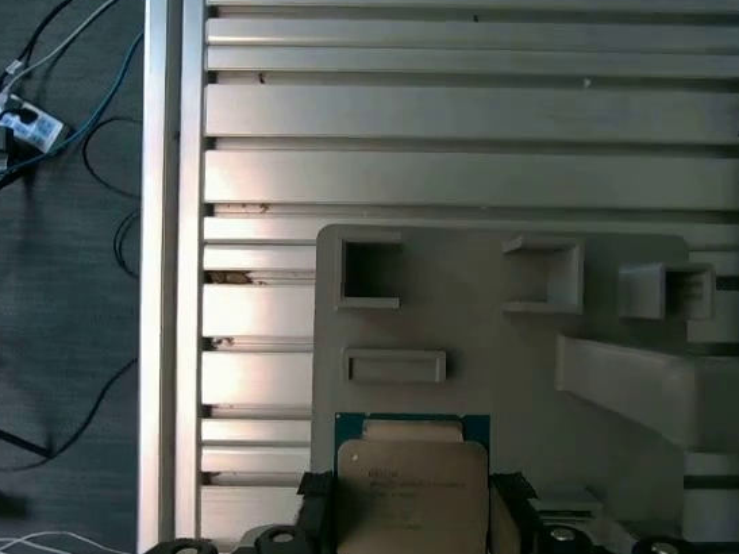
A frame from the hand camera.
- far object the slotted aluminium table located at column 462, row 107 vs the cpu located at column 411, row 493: slotted aluminium table
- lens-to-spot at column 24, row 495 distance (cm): 114
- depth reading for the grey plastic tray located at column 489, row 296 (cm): 31
